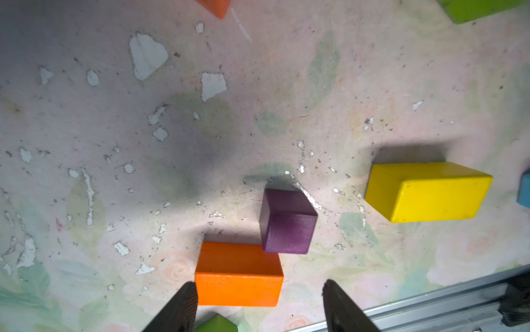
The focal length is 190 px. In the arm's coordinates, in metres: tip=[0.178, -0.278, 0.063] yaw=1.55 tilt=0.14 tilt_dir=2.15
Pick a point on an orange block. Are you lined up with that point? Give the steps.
Orange block: at (238, 272)
Spot straight below the gripper: (253, 219)
Offset right in the picture ~ -0.013 m
Offset up in the picture ~ -0.021 m
Picture right, in the arm's axes = (cos(yaw), sin(yaw)) = (cos(1.55), sin(1.55)) = (0.021, 1.000)
Picture up, in the arm's axes = (-sin(yaw), cos(yaw)) = (-1.000, 0.021)
Move = offset right * picture right + offset up * picture up = -0.013 * (0.021, 1.000) + (-0.021) * (-1.000, 0.021) = (0.021, -0.013) m
Goal = tip + move = (0.178, -0.278) + (0.021, -0.013) = (0.199, -0.291) m
Length of the move = sqrt(0.021**2 + (-0.013)**2) = 0.025 m
Lined up (within 0.02 m)? 0.025 >= 0.02, so no
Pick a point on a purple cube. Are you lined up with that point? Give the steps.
Purple cube: at (288, 218)
Spot straight below the gripper: (253, 219)
Offset right in the picture ~ 0.019 m
Offset up in the picture ~ 0.019 m
Picture right, in the arm's axes = (cos(yaw), sin(yaw)) = (cos(1.55), sin(1.55)) = (0.021, 1.000)
Picture up, in the arm's axes = (-sin(yaw), cos(yaw)) = (-1.000, 0.021)
Move = offset right * picture right + offset up * picture up = 0.019 * (0.021, 1.000) + 0.019 * (-1.000, 0.021) = (-0.019, 0.019) m
Goal = tip + move = (0.178, -0.278) + (-0.019, 0.019) = (0.159, -0.259) m
Length of the move = sqrt((-0.019)**2 + 0.019**2) = 0.027 m
Lined up (within 0.02 m)? 0.027 >= 0.02, so no
